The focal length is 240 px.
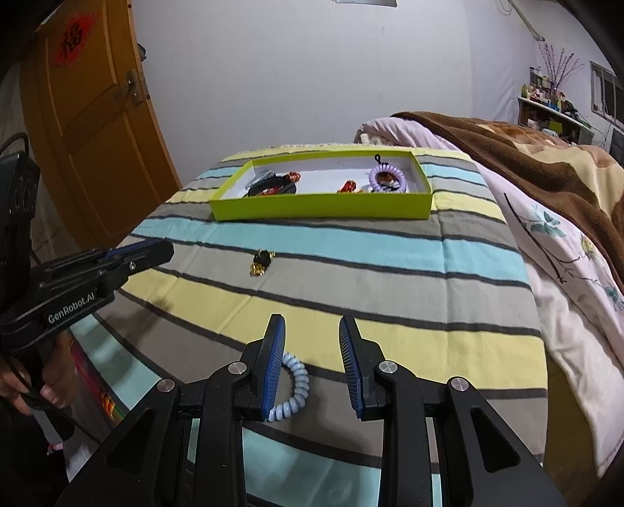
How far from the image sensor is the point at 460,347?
0.457ft

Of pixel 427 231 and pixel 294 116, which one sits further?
pixel 294 116

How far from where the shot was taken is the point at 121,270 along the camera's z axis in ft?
0.39

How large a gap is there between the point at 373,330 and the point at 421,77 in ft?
5.48

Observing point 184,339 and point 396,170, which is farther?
point 396,170

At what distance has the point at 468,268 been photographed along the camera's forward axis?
18.6 cm

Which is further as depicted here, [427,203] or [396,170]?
[396,170]

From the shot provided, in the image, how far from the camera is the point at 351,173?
1.183 feet

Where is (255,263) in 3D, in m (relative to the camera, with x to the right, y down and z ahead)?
(-0.054, 0.001, 0.233)

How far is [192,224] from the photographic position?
328 millimetres

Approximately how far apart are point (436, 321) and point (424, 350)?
0.087 feet

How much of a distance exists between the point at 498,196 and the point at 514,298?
31.1 cm

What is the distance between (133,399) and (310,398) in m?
0.15

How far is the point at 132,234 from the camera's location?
0.36 m

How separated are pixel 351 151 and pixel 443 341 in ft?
1.04

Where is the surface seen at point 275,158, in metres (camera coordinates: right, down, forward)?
(-0.062, -0.182, 0.390)

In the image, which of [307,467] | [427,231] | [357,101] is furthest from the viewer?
[357,101]

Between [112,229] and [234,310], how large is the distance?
1.48 m

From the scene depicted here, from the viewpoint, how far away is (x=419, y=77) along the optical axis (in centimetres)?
107.8

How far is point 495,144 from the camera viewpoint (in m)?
0.45

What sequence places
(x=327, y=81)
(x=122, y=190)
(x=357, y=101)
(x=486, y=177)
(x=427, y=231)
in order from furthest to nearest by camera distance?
(x=357, y=101) > (x=327, y=81) > (x=122, y=190) > (x=486, y=177) > (x=427, y=231)

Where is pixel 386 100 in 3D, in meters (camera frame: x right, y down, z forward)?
(0.470, -0.992, 1.182)

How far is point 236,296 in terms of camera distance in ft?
0.69
